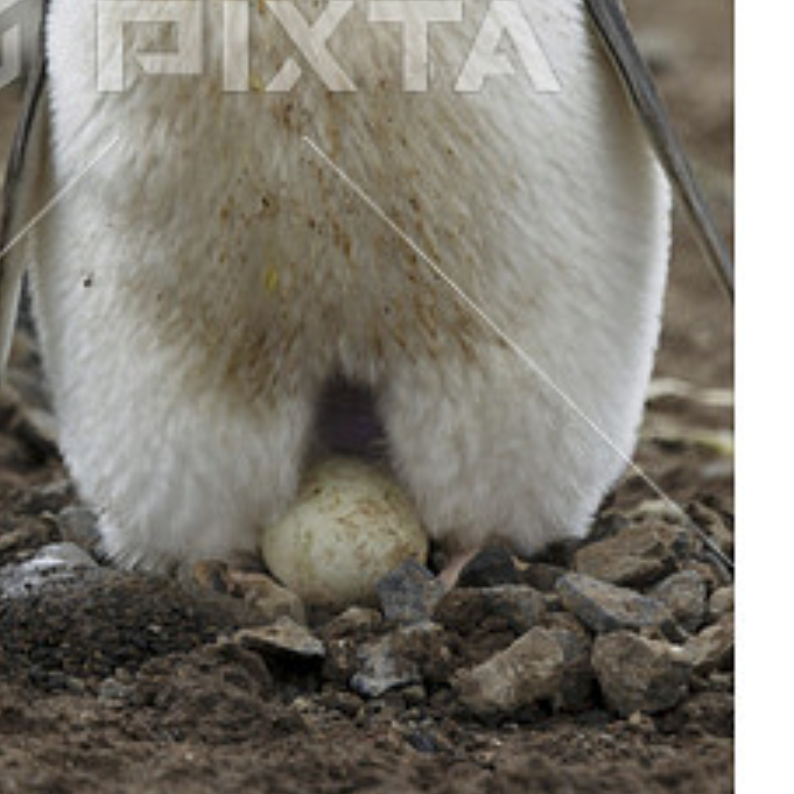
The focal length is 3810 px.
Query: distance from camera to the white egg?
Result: I'd estimate 1.58 meters.
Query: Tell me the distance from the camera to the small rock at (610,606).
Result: 1.53 meters from the camera.
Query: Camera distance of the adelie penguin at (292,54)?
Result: About 1.55 meters.
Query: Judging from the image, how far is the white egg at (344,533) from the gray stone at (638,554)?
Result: Straight line: 0.13 meters.
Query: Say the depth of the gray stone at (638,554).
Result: That's 1.61 meters.
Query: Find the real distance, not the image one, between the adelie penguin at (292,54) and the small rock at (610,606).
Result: Roughly 0.26 meters in a straight line.
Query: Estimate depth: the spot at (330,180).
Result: About 1.56 meters from the camera.
